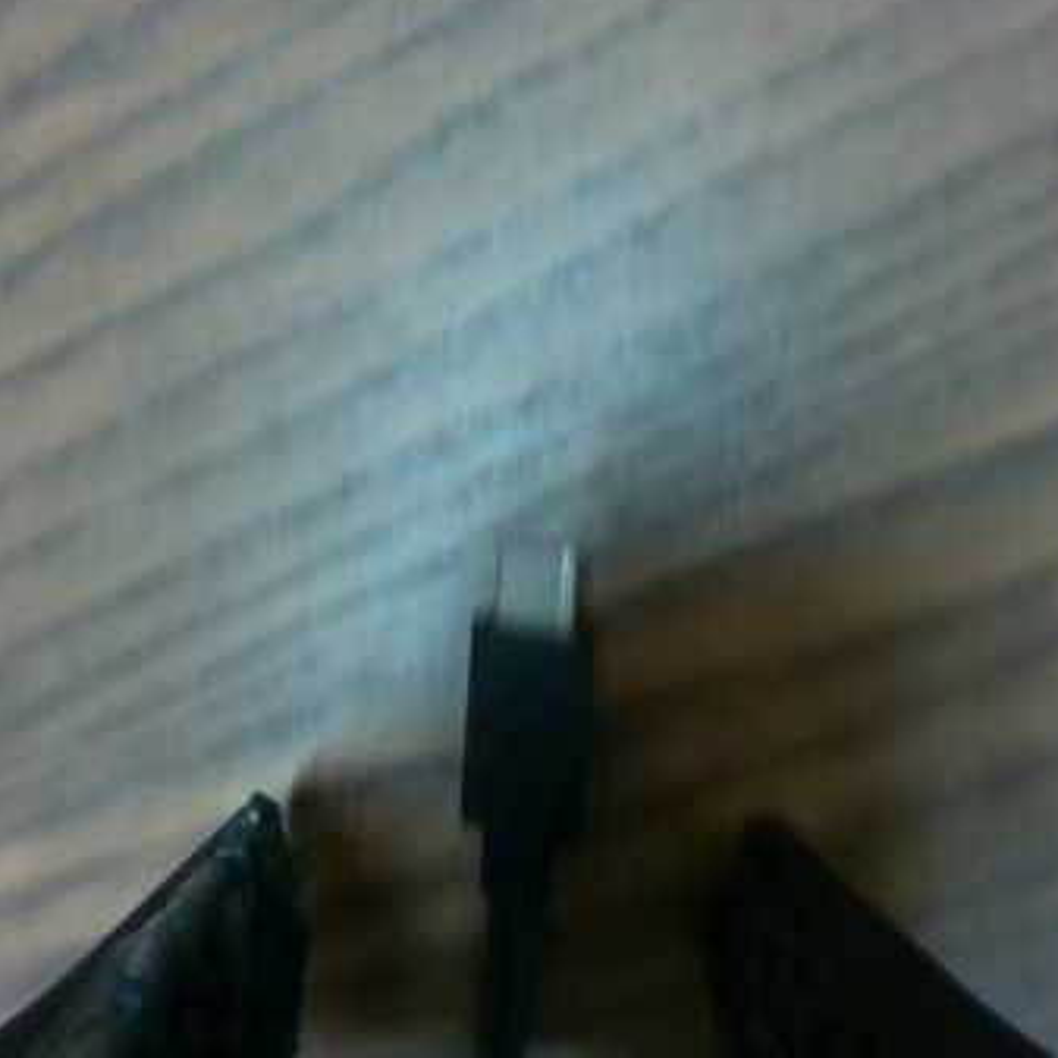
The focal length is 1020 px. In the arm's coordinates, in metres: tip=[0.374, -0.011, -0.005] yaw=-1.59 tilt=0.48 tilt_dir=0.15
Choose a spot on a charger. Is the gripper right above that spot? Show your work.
Charger: at (529, 698)
Going straight down, the gripper lands at: (533, 857)
Offset right in the picture ≈ 0.000 m
Offset up in the picture ≈ 0.015 m
Picture right, in the arm's axes = (cos(yaw), sin(yaw)) = (cos(-1.59), sin(-1.59)) = (-0.019, -1.000)
Picture up, in the arm's axes = (-sin(yaw), cos(yaw)) = (1.000, -0.019)
Move = offset right * picture right + offset up * picture up = 0.000 * (-0.019, -1.000) + 0.015 * (1.000, -0.019) = (0.015, 0.000) m
Goal = tip + move = (0.374, -0.011) + (0.015, 0.000) = (0.389, -0.011) m
Distance to move = sqrt(0.015^2 + 0.000^2) = 0.015 m
Lined up (within 0.02 m)? 0.015 < 0.02, so yes
